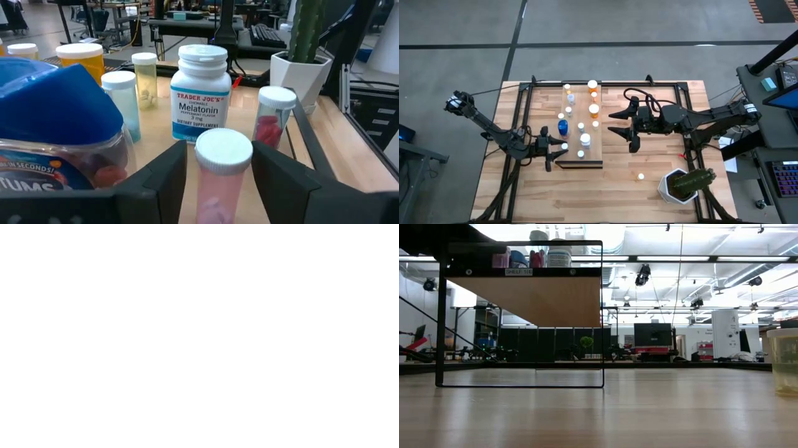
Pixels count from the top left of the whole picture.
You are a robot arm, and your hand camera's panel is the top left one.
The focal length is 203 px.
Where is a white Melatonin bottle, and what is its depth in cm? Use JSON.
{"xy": [201, 93], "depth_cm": 15.8}
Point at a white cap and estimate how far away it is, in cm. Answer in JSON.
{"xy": [223, 168], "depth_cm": 8.1}
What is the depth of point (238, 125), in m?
0.216
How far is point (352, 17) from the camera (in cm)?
52.7
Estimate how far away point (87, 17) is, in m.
3.862
